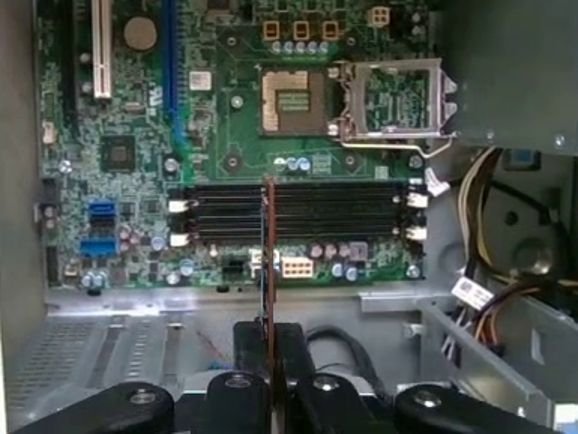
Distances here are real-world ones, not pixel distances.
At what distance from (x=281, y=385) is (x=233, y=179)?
25.0 cm

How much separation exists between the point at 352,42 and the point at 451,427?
303 mm

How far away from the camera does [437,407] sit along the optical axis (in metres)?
0.111

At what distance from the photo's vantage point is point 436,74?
1.184 feet

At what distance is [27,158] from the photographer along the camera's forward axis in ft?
1.101

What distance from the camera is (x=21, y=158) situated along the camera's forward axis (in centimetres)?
32.4

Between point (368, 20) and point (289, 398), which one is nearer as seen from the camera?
point (289, 398)

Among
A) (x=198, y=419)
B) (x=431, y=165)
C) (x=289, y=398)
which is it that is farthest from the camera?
(x=431, y=165)

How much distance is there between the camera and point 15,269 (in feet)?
1.032

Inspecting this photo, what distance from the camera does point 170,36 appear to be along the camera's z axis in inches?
13.62

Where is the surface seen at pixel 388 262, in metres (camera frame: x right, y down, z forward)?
(0.064, 0.029, 0.401)

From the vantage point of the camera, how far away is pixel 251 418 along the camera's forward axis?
0.103 metres

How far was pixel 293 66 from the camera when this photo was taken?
36.9cm

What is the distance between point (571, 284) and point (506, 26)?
0.574 feet

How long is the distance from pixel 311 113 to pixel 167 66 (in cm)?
9.4

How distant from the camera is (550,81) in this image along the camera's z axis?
0.270 meters

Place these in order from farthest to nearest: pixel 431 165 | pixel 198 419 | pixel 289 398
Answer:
pixel 431 165 > pixel 289 398 > pixel 198 419

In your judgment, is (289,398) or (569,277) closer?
(289,398)

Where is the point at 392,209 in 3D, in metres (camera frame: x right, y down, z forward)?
(0.065, -0.005, 0.390)

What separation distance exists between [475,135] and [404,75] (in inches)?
2.58

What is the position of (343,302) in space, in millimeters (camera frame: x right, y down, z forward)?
(36, 58, 415)

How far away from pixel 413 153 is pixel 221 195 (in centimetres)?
12.7
